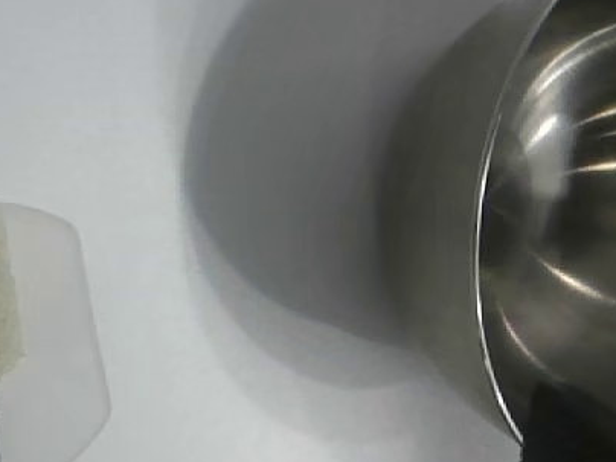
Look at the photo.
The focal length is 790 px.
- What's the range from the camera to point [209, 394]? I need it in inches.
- 12.6 inches, roughly.
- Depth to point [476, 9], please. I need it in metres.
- About 0.373 metres.
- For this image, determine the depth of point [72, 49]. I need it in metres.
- Close to 0.269 metres.
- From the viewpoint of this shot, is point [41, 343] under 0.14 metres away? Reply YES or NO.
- NO
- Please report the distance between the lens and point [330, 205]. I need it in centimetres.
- About 34.4 centimetres from the camera.
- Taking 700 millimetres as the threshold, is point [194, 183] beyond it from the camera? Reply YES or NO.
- NO
